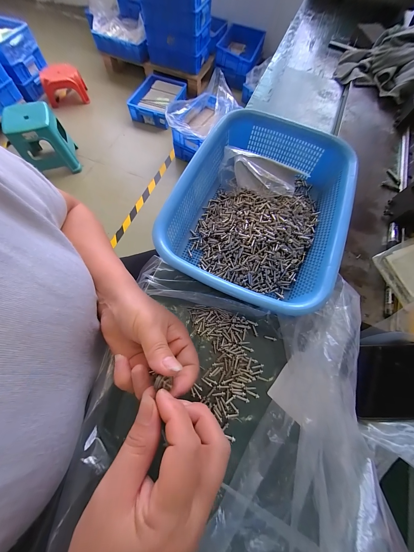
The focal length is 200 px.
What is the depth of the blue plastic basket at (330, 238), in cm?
28.5
